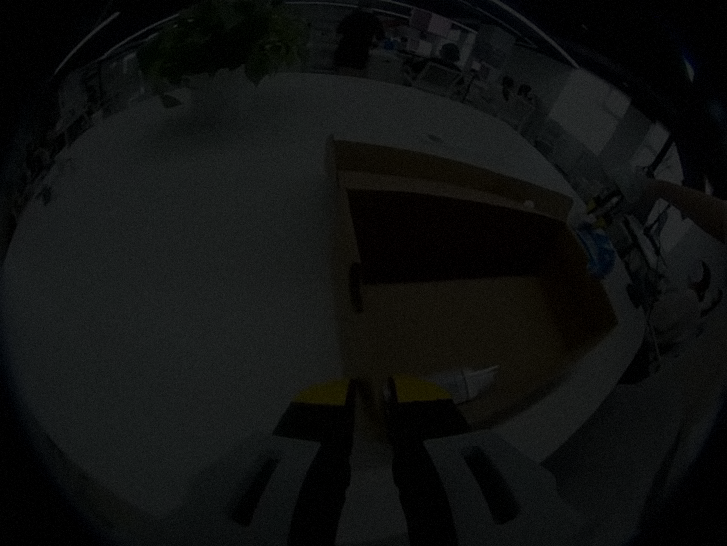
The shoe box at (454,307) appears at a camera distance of twenty-three centimetres.
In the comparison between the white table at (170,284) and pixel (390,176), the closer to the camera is the white table at (170,284).
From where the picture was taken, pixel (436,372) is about nineteen centimetres away.
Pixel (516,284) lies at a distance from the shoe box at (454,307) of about eleven centimetres.
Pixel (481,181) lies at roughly thirty-five centimetres from the camera.
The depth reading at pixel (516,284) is twenty-seven centimetres.
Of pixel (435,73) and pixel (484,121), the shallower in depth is pixel (484,121).
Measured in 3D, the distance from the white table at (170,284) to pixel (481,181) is forty-five centimetres.
